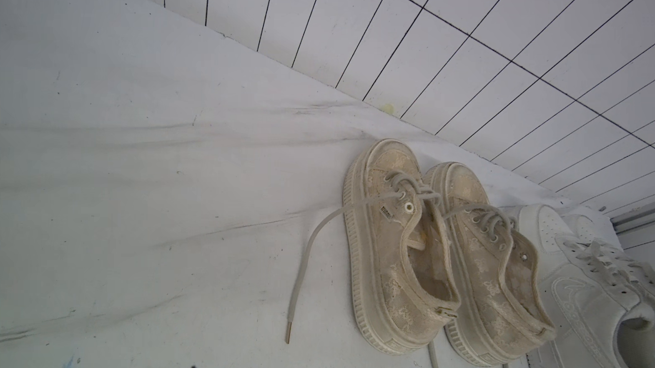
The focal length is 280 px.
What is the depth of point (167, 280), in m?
0.240
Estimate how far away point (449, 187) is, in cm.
36.5
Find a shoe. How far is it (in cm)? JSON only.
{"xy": [502, 326], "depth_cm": 28.3}
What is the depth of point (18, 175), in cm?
22.9
